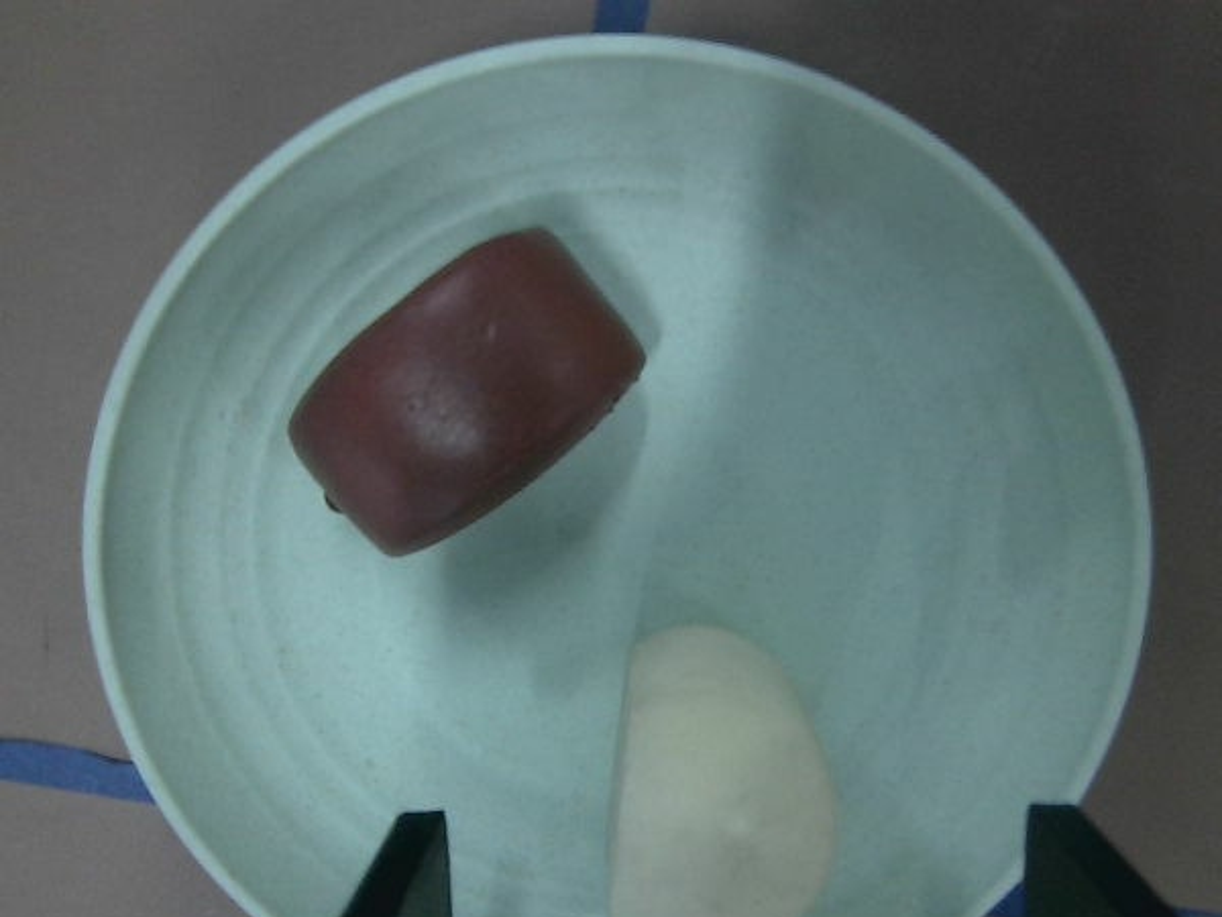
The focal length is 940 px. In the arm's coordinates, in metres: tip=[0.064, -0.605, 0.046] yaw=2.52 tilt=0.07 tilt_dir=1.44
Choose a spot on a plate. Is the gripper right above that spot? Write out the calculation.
Plate: at (976, 369)
Where the gripper would land: (724, 803)
Offset right in the image ≈ 0.054 m
Offset up in the image ≈ 0.074 m
Image right, in the arm's axes = (cos(yaw), sin(yaw)) = (cos(2.52), sin(2.52)) = (-0.813, 0.582)
Image up, in the arm's axes = (-sin(yaw), cos(yaw)) = (-0.582, -0.813)
Move = offset right × image right + offset up × image up = 0.054 × (-0.813, 0.582) + 0.074 × (-0.582, -0.813) = (-0.087, -0.029) m
Target = tip + move = (0.064, -0.605) + (-0.087, -0.029) = (-0.023, -0.634) m
Distance to move = √((-0.087)² + (-0.029)²) = 0.092 m
Lined up (within 0.02 m)? 0.092 ≥ 0.02, so no
